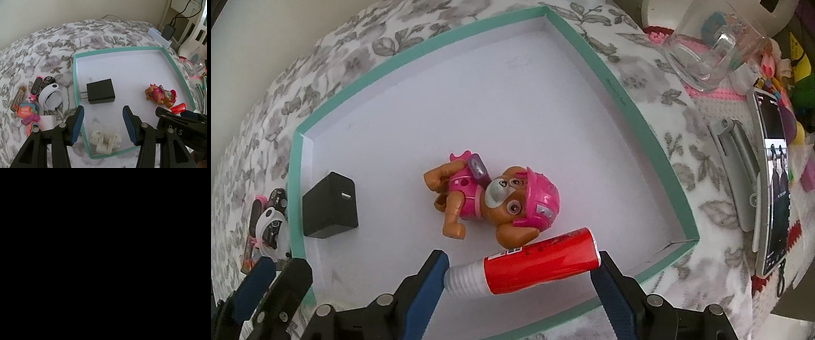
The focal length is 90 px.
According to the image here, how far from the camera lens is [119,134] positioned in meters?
0.16

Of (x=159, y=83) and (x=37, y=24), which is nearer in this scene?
(x=159, y=83)

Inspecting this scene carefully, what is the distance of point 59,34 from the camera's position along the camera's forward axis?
31.7cm

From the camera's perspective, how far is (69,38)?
0.30 metres

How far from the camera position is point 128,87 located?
0.21 meters

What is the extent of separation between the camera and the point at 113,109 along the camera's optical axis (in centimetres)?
18.6

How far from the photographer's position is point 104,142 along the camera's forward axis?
12.1cm

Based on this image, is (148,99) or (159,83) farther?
(159,83)

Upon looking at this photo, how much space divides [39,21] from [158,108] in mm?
629

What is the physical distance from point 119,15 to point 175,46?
0.35 meters

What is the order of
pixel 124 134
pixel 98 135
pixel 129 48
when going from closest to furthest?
pixel 98 135 → pixel 124 134 → pixel 129 48

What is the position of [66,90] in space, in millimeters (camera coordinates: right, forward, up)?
(-89, 206, -15)

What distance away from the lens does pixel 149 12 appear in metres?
0.38

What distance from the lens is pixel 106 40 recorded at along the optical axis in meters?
0.29

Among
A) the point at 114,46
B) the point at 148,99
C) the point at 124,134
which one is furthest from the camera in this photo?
the point at 114,46

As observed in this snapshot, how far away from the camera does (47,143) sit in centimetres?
6.1

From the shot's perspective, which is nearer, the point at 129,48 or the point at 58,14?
the point at 129,48

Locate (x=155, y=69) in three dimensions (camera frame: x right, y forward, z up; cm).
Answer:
(15.2, 23.9, 4.1)

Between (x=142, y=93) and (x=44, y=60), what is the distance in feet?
0.98

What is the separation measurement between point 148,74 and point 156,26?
1.593 feet

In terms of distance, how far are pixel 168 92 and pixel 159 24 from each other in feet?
1.80

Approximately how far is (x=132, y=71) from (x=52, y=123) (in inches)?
8.72

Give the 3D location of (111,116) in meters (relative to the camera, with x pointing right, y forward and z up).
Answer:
(0.016, 0.179, -0.066)
